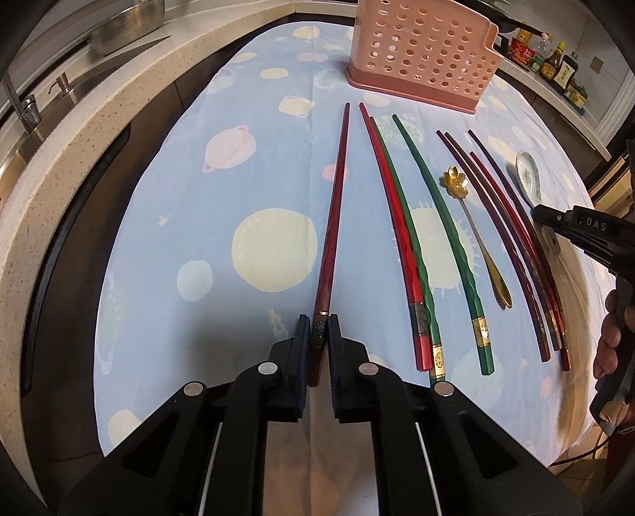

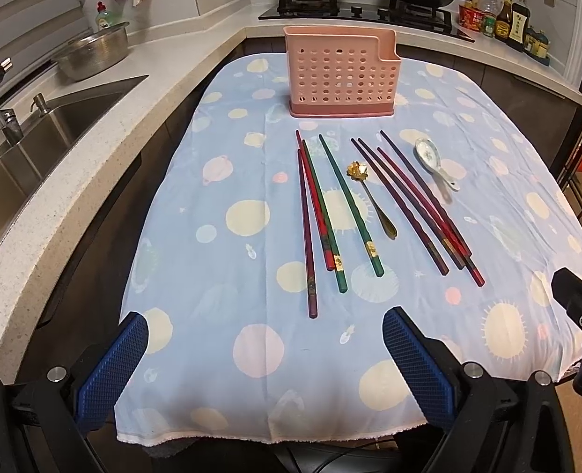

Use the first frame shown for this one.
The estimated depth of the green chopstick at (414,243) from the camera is 15 centimetres.
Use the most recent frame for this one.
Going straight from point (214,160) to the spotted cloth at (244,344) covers 26 centimetres.
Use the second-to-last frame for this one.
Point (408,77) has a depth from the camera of 21 centimetres.
